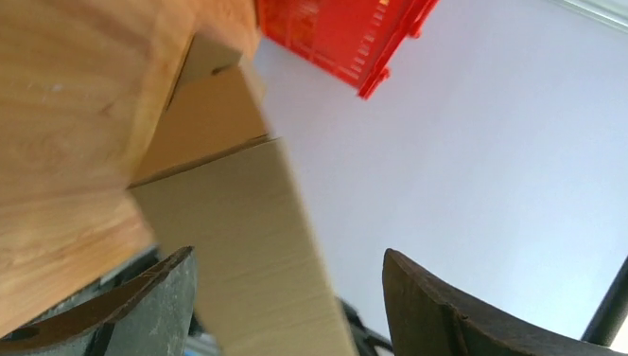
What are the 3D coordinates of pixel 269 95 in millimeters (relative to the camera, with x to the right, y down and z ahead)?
(-101, -182, 910)

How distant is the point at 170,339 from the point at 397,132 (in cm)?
85.1

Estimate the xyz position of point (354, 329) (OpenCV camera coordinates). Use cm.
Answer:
(3.1, 11.8, 31.4)

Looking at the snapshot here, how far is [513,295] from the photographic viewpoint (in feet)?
3.12

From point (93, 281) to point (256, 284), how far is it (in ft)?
1.20

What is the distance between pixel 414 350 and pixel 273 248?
0.09 meters

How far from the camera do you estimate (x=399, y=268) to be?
0.404 ft

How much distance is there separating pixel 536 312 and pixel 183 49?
94.3 centimetres

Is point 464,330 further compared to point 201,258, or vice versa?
point 201,258

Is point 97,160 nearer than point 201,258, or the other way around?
point 201,258

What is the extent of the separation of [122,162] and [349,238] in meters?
0.61

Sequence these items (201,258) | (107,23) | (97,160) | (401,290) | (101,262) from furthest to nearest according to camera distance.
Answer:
1. (101,262)
2. (97,160)
3. (107,23)
4. (201,258)
5. (401,290)

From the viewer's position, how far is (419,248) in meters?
0.94

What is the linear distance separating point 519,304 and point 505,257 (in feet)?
0.39

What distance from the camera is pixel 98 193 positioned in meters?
0.39

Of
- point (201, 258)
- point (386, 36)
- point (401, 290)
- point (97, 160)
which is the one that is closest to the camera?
point (401, 290)

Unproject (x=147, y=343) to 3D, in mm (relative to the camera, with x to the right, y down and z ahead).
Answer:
(-40, 39, 93)

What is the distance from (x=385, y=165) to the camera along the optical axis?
92.5 cm

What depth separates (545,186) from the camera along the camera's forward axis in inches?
36.53

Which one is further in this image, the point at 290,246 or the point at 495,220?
the point at 495,220

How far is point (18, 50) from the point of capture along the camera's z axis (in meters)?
0.23

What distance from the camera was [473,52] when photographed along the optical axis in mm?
906

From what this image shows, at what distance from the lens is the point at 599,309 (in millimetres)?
954
